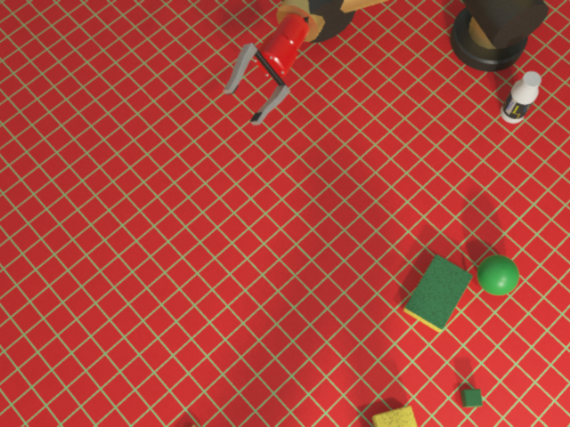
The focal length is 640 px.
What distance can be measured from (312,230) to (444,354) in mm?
303

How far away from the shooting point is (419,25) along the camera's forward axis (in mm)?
1251

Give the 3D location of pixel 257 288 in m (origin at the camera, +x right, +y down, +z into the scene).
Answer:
(-0.046, 0.127, 1.079)

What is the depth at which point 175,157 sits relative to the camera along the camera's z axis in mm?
1172

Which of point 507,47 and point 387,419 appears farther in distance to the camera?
point 507,47

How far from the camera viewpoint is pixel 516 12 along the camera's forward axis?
41.61 inches

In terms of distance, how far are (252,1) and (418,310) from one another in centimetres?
70.0

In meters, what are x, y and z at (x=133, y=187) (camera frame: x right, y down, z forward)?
(-0.273, -0.047, 1.154)

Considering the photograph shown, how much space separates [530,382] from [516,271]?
0.583 feet

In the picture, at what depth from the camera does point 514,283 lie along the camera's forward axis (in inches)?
39.75

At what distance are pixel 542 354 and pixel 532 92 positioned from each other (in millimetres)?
441

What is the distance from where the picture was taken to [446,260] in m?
1.054

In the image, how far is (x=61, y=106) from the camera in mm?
1219

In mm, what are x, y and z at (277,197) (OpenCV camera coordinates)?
(-13, -28, 1135)

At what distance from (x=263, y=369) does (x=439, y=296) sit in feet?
1.019

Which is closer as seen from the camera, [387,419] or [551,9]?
[387,419]

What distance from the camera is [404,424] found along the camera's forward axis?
0.958 metres

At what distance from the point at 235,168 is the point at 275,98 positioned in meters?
0.151

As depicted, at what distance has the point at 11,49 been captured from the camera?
1268 millimetres

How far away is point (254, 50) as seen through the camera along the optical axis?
1.058 m
